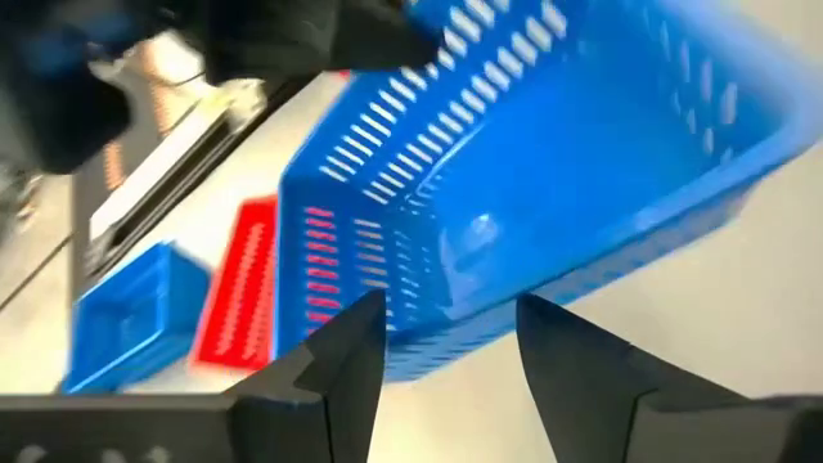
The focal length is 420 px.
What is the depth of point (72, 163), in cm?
11.5
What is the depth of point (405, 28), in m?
0.14
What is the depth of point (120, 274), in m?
0.45
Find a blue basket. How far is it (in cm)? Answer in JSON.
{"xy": [138, 310], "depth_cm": 49.1}
